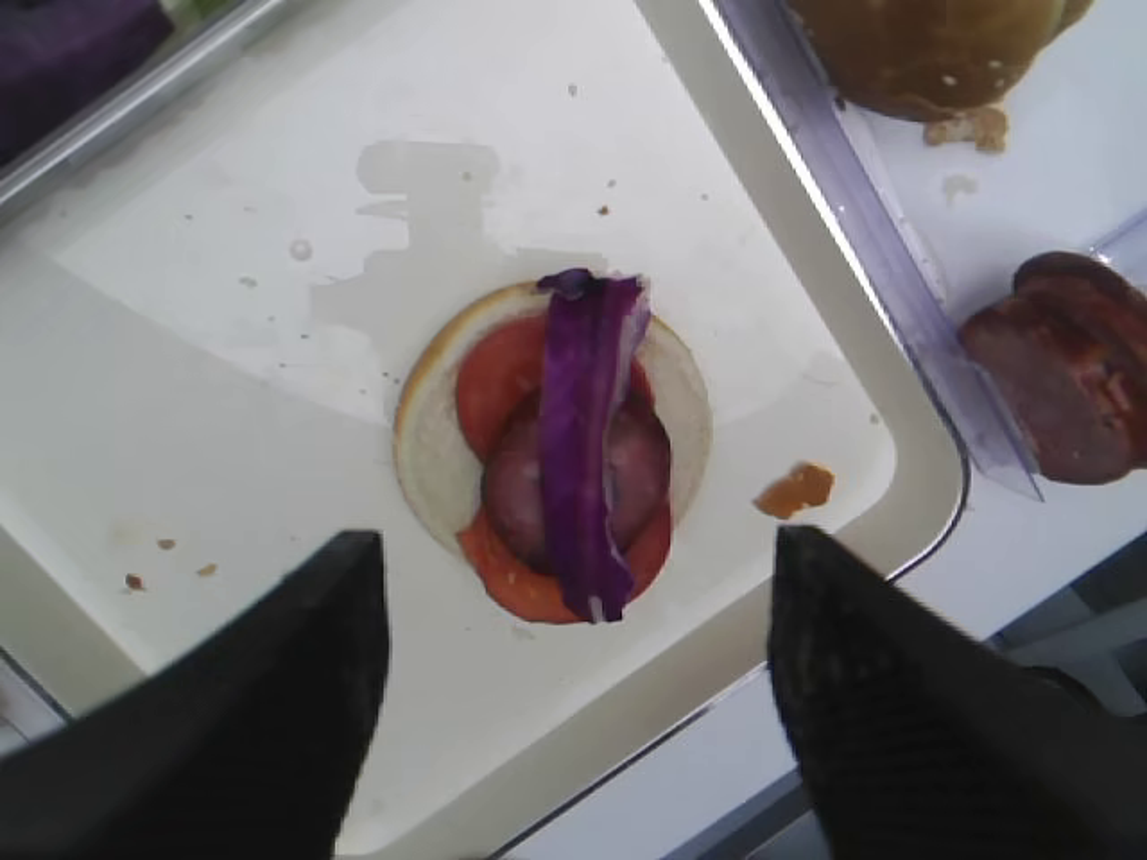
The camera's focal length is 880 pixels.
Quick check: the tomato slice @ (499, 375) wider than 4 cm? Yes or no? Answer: No
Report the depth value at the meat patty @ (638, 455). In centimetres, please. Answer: Approx. 23.0 cm
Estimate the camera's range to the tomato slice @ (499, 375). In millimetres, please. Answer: Approx. 238 mm
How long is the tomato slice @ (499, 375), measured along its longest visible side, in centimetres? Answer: Approx. 3.9 cm
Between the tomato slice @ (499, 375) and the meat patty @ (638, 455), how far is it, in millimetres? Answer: Approx. 44 mm
